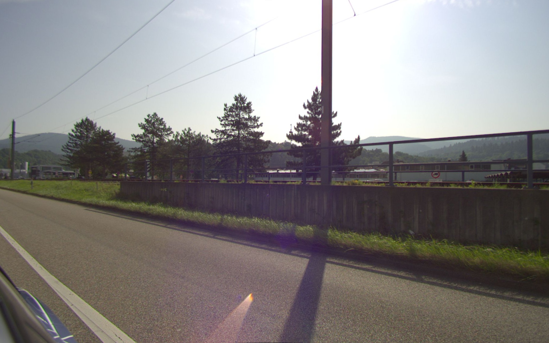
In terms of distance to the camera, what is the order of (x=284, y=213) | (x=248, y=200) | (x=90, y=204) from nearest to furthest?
(x=284, y=213) → (x=248, y=200) → (x=90, y=204)

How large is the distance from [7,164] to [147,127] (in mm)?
21578

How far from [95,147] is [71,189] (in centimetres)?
5410

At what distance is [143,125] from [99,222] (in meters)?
45.3

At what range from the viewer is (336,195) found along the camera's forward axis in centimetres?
711

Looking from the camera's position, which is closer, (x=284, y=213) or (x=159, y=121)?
(x=284, y=213)

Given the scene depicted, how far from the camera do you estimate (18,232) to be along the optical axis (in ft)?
26.1

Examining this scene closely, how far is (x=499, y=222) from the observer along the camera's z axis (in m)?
5.11

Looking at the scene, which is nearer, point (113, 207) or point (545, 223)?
point (545, 223)

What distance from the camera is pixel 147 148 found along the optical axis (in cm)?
4931

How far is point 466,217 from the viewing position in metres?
5.40

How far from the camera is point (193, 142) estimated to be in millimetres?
43398

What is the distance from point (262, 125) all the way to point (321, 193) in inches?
1228

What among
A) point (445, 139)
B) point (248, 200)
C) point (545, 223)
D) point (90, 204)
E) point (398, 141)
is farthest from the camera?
point (90, 204)

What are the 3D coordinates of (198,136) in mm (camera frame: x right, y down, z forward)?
(-11039, -5075, 43973)

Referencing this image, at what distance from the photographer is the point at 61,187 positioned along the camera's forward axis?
72.8 ft

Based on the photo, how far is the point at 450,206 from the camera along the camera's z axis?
559 cm

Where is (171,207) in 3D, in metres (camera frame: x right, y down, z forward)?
(-3.98, 1.45, 11.55)

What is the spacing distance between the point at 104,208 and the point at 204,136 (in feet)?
106

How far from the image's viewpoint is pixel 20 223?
9399mm

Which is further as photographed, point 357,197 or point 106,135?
point 106,135

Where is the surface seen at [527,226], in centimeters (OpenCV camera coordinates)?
(438, 93, 486)

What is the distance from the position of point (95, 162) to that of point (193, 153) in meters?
33.7
